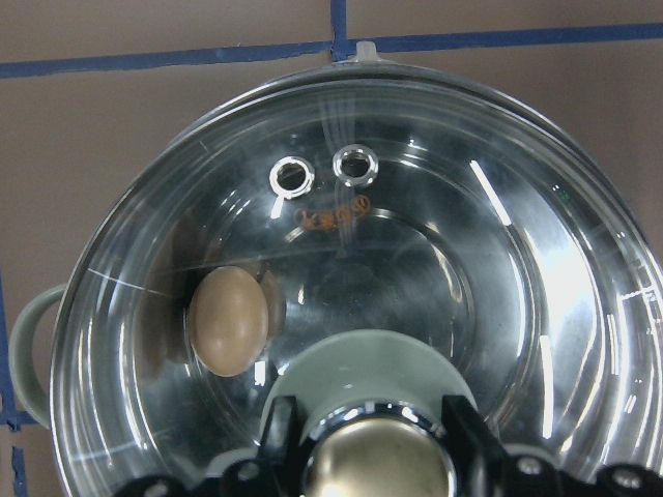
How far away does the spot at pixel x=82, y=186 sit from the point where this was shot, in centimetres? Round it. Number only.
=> 32
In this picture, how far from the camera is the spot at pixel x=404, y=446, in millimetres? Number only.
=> 122
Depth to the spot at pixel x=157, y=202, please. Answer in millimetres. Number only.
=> 195
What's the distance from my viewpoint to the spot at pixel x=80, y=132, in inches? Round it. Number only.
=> 12
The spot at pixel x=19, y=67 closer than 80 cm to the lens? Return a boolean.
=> True
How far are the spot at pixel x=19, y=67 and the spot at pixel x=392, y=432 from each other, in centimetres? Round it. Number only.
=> 34
